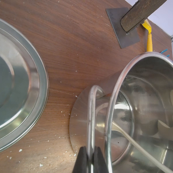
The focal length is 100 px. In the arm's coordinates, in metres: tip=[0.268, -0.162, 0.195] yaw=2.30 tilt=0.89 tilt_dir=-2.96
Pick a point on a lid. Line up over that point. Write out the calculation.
Lid: pixel (35, 63)
Spot straight below the gripper: (51, 129)
Gap right in the picture ≈ -0.054 m
Gap up in the picture ≈ 0.142 m
Picture right, in the arm's axes = (cos(yaw), sin(yaw)) = (cos(2.30), sin(2.30)) = (-0.666, 0.746)
Picture up, in the arm's axes = (-sin(yaw), cos(yaw)) = (-0.746, -0.666)
Move = gap right × picture right + gap up × picture up = -0.054 × (-0.666, 0.746) + 0.142 × (-0.746, -0.666) = (-0.070, -0.135) m
New position = tip + move = (0.268, -0.162) + (-0.070, -0.135) = (0.198, -0.297) m
Distance to move = √((-0.070)² + (-0.135)²) = 0.152 m
Already lined up (within 0.02 m)? 0.152 ≥ 0.02, so no
